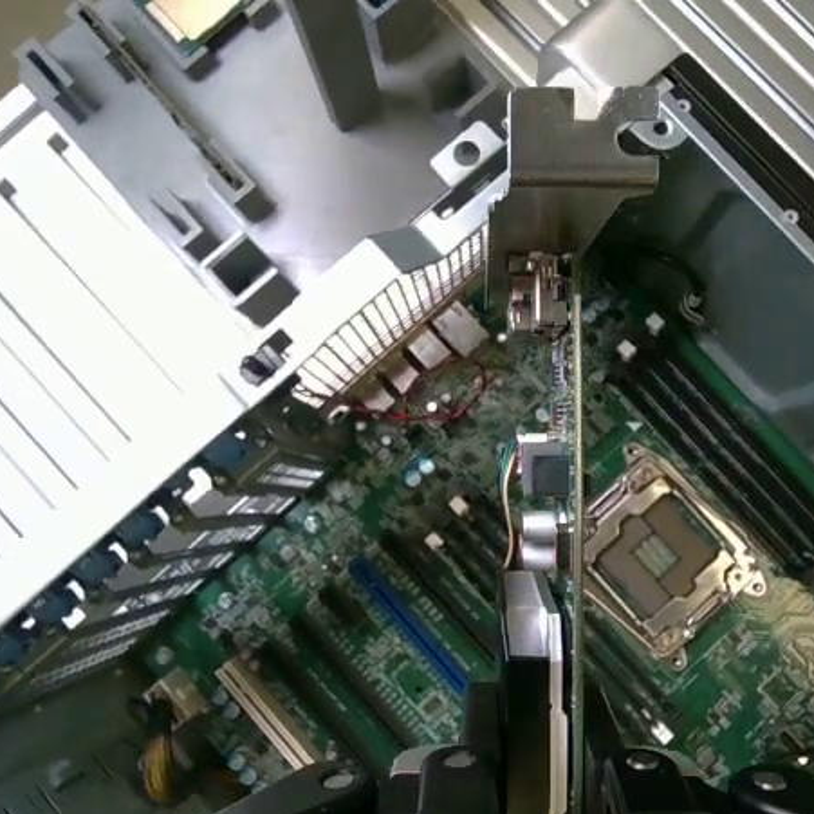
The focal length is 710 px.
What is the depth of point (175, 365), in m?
0.398
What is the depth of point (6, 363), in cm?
40.1
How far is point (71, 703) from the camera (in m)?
0.308
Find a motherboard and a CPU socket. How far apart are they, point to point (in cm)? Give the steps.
Motherboard: at (758, 627), depth ≈ 35.9 cm
CPU socket: at (666, 558), depth ≈ 36.1 cm
Difference across the image ≈ 5.8 cm
Depth difference = 36.1 - 35.9 = 0.2 cm
Distance = sqrt(difference across the image^2 + depth difference^2) = sqrt(5.8^2 + 0.2^2) = 5.8 cm
